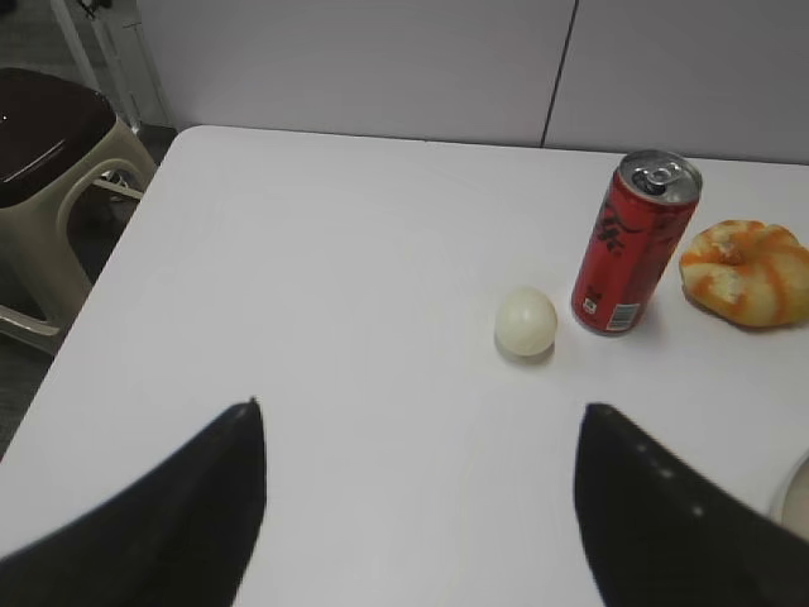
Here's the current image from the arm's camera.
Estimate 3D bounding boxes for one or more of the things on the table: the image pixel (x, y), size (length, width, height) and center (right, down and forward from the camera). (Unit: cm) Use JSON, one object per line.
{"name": "red soda can", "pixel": [651, 197], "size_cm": [5.3, 5.1, 13.8], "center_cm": [16.0, -3.5, 45.3]}
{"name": "white egg", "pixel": [526, 321], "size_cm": [4.1, 4.1, 4.2], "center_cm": [8.9, 1.9, 46.8]}

